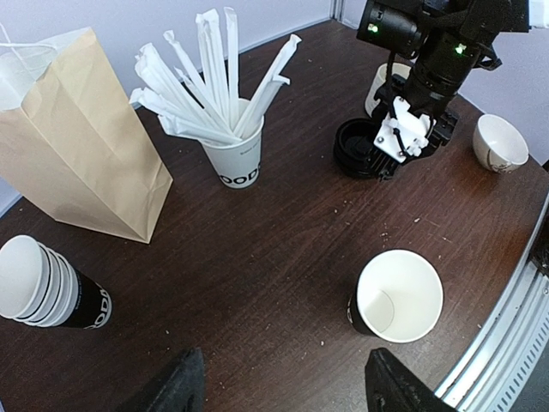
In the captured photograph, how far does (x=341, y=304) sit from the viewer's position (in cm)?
34.6

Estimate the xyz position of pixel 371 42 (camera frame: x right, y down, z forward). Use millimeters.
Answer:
(88, -170, 241)

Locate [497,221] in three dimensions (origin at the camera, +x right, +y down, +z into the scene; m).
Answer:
(0.364, 0.012, 0.394)

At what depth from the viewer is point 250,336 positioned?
0.329 meters

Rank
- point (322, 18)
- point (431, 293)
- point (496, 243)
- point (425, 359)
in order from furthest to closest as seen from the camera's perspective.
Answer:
point (322, 18), point (496, 243), point (425, 359), point (431, 293)

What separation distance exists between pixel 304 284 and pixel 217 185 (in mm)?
194

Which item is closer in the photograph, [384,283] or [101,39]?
[384,283]

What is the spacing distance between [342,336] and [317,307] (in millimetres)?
48

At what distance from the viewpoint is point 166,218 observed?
40.2cm

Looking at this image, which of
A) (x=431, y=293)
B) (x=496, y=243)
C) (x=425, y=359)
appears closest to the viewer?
(x=431, y=293)

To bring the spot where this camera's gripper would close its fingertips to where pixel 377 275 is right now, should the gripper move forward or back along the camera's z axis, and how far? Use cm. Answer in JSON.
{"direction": "forward", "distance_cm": 21.4}

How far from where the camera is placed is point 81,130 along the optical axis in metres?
0.219

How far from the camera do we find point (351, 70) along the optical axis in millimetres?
559

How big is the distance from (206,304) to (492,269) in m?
0.421

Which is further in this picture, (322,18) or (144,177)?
(322,18)

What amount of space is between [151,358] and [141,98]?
0.303 metres

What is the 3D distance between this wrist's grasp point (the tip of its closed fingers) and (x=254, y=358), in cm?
25.6

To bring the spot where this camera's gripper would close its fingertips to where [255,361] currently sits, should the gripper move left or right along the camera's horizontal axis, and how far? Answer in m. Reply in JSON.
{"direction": "left", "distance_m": 0.033}

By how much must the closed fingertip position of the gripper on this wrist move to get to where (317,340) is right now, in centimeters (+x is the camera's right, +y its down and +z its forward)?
(4.2, 9.9, 23.3)

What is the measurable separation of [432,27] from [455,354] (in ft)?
1.262

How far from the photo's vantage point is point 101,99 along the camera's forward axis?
0.780ft

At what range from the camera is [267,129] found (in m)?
0.477

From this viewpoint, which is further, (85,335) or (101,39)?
(101,39)

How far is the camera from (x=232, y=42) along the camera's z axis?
28.9 cm

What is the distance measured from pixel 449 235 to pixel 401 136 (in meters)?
0.212

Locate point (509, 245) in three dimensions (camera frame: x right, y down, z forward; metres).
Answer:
(0.377, 0.050, 0.375)

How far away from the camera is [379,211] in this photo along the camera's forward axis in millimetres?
404
